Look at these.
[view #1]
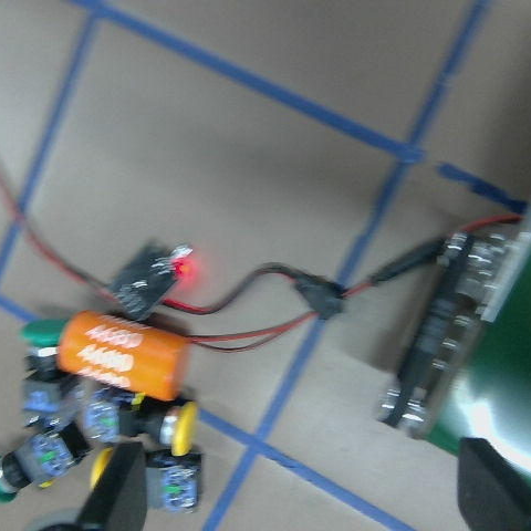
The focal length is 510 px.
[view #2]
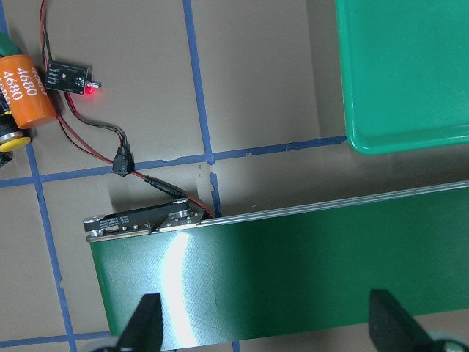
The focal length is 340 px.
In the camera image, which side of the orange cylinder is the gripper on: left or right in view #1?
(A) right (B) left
(A)
